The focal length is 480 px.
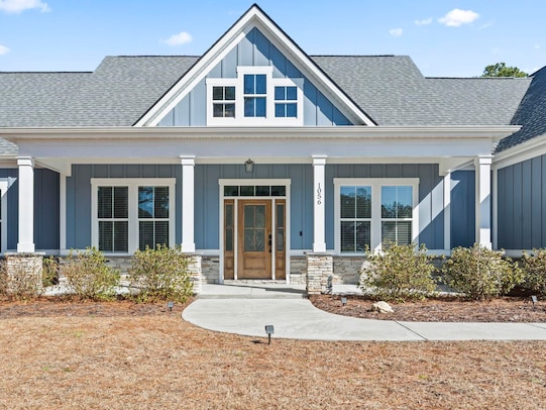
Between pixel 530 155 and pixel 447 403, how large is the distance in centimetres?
966

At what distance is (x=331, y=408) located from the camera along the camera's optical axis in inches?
163

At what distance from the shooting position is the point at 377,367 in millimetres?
5380

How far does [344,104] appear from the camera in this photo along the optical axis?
11738mm

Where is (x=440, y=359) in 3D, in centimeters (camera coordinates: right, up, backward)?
(198, -182, -572)

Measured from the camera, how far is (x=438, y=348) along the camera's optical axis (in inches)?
245

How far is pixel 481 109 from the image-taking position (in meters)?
14.8

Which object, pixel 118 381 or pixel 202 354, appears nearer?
pixel 118 381

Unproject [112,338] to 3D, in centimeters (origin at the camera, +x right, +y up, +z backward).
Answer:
(-225, -187, -662)

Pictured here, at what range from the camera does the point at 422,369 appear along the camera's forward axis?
530 cm

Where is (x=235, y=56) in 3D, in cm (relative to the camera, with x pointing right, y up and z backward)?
(-94, 374, -1199)

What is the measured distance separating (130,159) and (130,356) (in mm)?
6453

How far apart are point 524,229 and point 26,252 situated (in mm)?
12099

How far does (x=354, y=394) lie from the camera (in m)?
4.49

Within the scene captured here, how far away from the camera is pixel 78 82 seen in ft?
50.1

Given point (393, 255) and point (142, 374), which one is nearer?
point (142, 374)

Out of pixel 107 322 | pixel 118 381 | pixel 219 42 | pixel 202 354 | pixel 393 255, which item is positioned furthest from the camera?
pixel 219 42

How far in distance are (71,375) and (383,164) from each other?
9.88 metres

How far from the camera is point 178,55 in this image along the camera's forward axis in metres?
16.5

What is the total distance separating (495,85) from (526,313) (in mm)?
10135

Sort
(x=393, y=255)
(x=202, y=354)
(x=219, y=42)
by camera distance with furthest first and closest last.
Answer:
(x=219, y=42) → (x=393, y=255) → (x=202, y=354)

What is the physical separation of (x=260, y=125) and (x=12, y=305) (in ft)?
22.0

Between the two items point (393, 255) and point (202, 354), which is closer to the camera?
point (202, 354)
